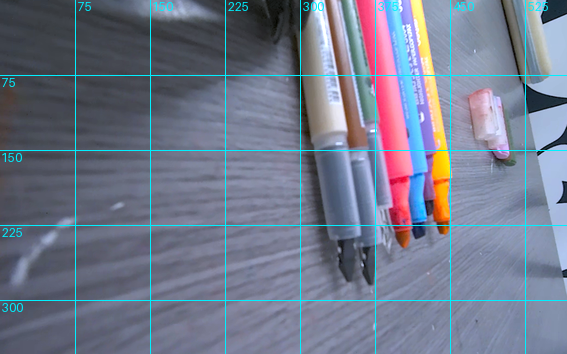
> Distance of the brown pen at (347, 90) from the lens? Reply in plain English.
The camera is 4.1 inches from the brown pen at (347, 90).
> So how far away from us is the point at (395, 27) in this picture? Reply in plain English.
It's 5.4 inches away.
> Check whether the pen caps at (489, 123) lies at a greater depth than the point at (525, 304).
no
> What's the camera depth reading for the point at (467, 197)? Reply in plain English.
8.7 inches or so.
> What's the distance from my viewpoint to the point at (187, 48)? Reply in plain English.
About 3.0 inches from the camera.
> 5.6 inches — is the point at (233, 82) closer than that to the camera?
yes
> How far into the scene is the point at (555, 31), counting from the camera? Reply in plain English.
Its depth is about 25.2 inches.
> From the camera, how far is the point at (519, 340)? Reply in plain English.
About 10.2 inches.
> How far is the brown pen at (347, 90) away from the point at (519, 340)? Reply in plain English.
I'd say 11.4 inches.
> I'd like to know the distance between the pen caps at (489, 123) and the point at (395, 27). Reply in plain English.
Around 6.8 inches.
